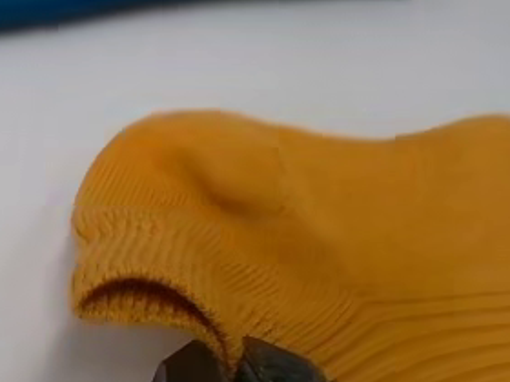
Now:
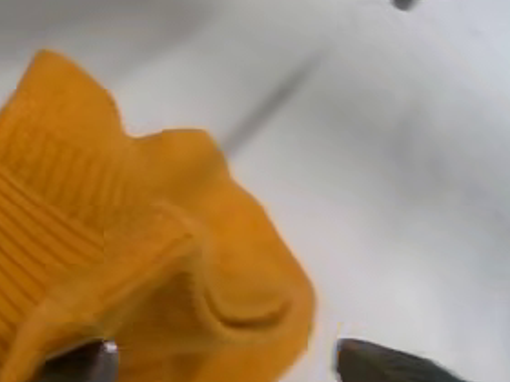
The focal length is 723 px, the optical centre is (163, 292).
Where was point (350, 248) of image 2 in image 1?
out of view
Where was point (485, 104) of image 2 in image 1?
out of view
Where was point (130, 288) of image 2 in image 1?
moved
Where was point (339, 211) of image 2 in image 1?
out of view
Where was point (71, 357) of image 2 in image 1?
on the gripper
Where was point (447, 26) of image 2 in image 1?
out of view
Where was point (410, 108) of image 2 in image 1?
out of view
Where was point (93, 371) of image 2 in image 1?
on the gripper
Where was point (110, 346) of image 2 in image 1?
on the gripper
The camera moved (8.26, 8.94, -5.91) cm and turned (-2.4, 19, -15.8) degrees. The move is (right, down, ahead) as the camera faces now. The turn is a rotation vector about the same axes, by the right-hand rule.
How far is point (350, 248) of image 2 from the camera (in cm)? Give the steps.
Match in image 1: out of view, so can't triangulate
Depth ~ 22.5 cm
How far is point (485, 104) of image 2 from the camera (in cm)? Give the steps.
Match in image 1: out of view, so can't triangulate
Depth ~ 32.8 cm
